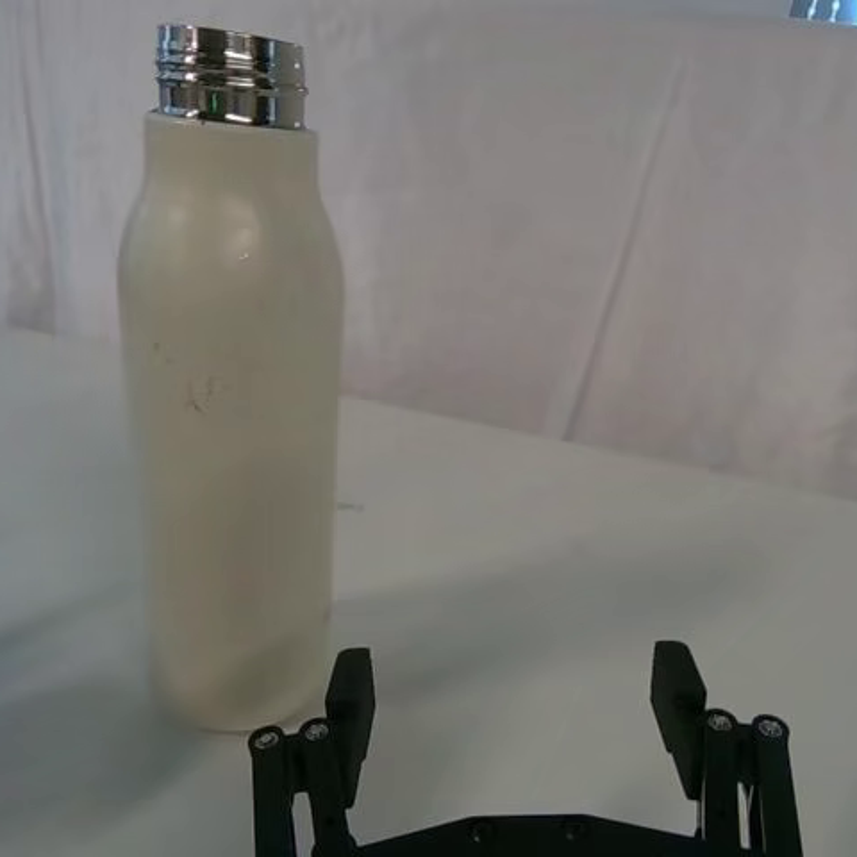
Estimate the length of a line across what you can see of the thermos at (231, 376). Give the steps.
Actual size ≈ 6.0 cm
Edges: (127, 376), (338, 376)
Size in pixels = 338 - 127 = 211 px
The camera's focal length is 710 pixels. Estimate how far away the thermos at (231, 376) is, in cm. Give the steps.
Distance = focal length * actual size / size in pixels = 710 * 6.0 / 211 = 20.2 cm
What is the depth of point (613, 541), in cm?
41.3
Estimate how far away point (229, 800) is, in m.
0.228
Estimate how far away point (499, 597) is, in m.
0.351
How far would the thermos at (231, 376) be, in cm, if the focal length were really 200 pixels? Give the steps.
Distance = focal length * actual size / size in pixels = 200 * 6.0 / 211 = 5.7 cm
